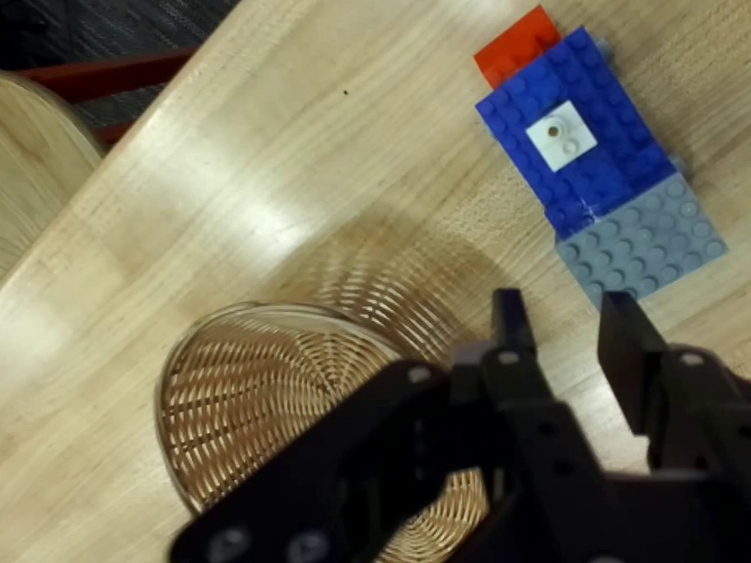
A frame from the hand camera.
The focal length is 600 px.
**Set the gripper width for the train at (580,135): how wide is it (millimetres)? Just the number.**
45

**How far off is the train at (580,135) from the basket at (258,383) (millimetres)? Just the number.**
220

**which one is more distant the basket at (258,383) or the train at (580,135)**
basket

